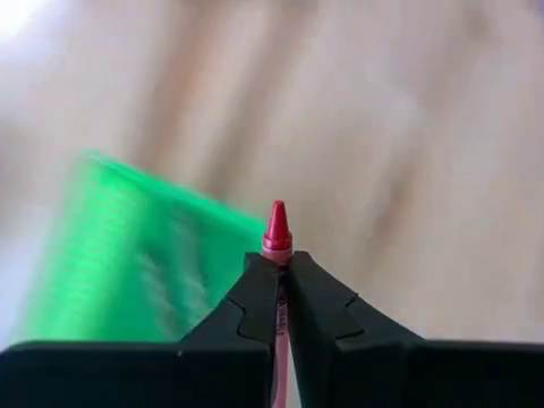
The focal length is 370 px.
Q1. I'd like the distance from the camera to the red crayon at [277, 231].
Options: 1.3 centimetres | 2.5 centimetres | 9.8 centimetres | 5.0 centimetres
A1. 9.8 centimetres

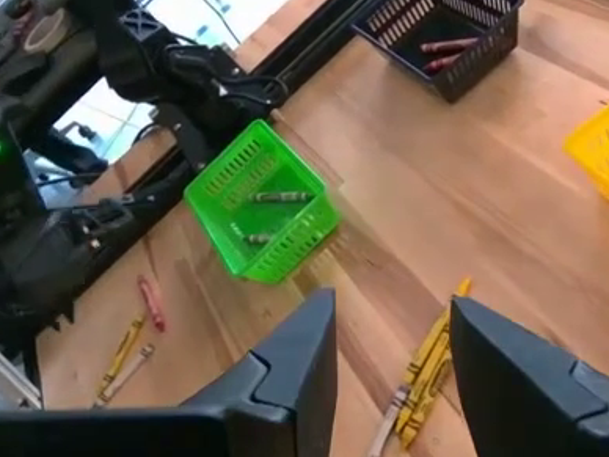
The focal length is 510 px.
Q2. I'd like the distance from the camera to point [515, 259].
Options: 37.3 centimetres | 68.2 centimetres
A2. 37.3 centimetres

